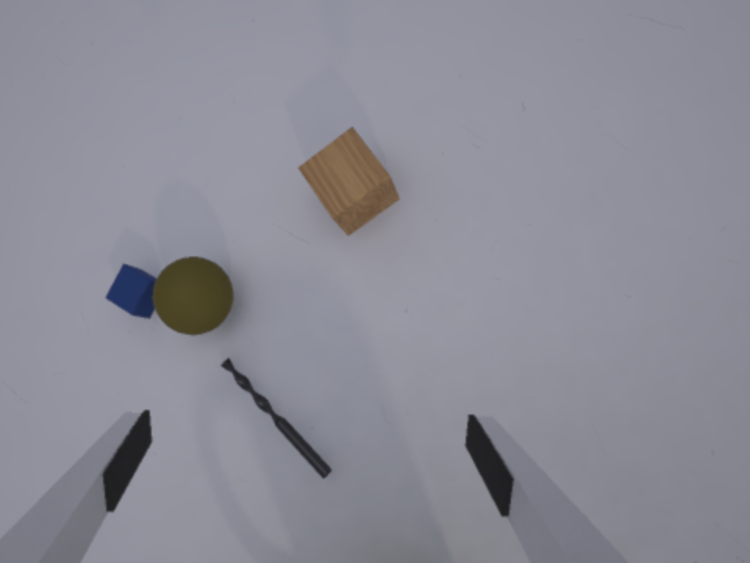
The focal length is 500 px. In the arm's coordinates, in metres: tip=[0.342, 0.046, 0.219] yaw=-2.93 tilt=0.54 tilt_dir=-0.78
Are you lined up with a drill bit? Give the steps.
Drill bit: at (280, 423)
Going straight down, the gripper lands at: (386, 403)
Gap right in the image ≈ -0.055 m
Gap up in the image ≈ -0.012 m
Image right, in the arm's axes = (cos(yaw), sin(yaw)) = (cos(-2.93), sin(-2.93)) = (-0.978, -0.210)
Image up, in the arm's axes = (-sin(yaw), cos(yaw)) = (0.210, -0.978)
Move = gap right * image right + gap up * image up = -0.055 * (-0.978, -0.210) + (-0.012) * (0.210, -0.978) = (0.051, 0.023) m
Goal = tip + move = (0.342, 0.046) + (0.051, 0.023) = (0.393, 0.069) m
Distance to move = sqrt(0.051^2 + 0.023^2) = 0.056 m
Lined up (within 0.02 m)? 0.056 >= 0.02, so no
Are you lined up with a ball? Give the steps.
Ball: at (192, 296)
Going straight down, the gripper lands at: (386, 403)
Gap right in the image ≈ -0.090 m
Gap up in the image ≈ 0.051 m
Image right, in the arm's axes = (cos(yaw), sin(yaw)) = (cos(-2.93), sin(-2.93)) = (-0.978, -0.210)
Image up, in the arm's axes = (-sin(yaw), cos(yaw)) = (0.210, -0.978)
Move = gap right * image right + gap up * image up = -0.090 * (-0.978, -0.210) + 0.051 * (0.210, -0.978) = (0.099, -0.031) m
Goal = tip + move = (0.342, 0.046) + (0.099, -0.031) = (0.441, 0.015) m
Distance to move = sqrt(0.099^2 + (-0.031)^2) = 0.104 m
Lined up (within 0.02 m)? 0.104 >= 0.02, so no
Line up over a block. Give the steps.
Block: at (350, 182)
Going straight down, the gripper lands at: (386, 403)
Gap right in the image ≈ -0.010 m
Gap up in the image ≈ 0.105 m
Image right, in the arm's axes = (cos(yaw), sin(yaw)) = (cos(-2.93), sin(-2.93)) = (-0.978, -0.210)
Image up, in the arm's axes = (-sin(yaw), cos(yaw)) = (0.210, -0.978)
Move = gap right * image right + gap up * image up = -0.010 * (-0.978, -0.210) + 0.105 * (0.210, -0.978) = (0.032, -0.101) m
Goal = tip + move = (0.342, 0.046) + (0.032, -0.101) = (0.374, -0.055) m
Distance to move = sqrt(0.032^2 + (-0.101)^2) = 0.106 m
Lined up before the move (within 0.02 m)? 0.106 >= 0.02, so no
